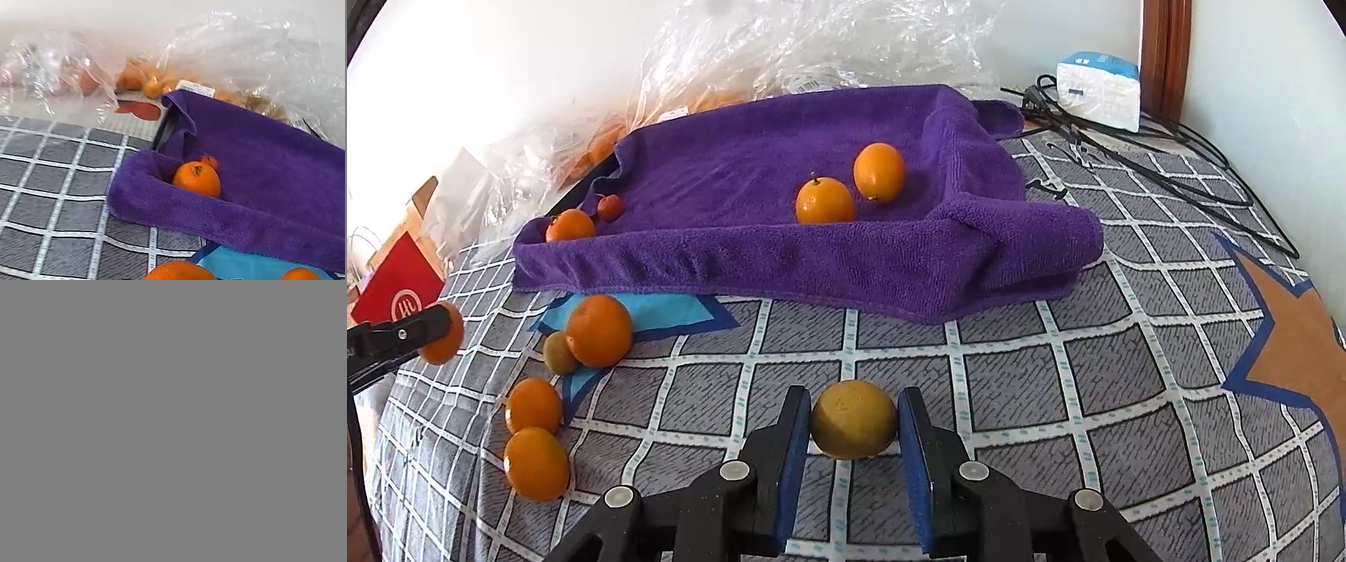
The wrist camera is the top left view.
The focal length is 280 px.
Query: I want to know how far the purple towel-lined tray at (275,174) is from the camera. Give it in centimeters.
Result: Close to 31.6 cm.
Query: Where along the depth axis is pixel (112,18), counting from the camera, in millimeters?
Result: It's about 458 mm away.
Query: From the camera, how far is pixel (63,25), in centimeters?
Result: Its depth is about 46.1 cm.
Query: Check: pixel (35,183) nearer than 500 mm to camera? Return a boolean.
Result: true
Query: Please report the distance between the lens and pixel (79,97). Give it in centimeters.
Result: I'd say 31.6 cm.
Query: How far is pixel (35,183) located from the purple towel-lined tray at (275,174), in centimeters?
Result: Straight line: 26.4 cm.
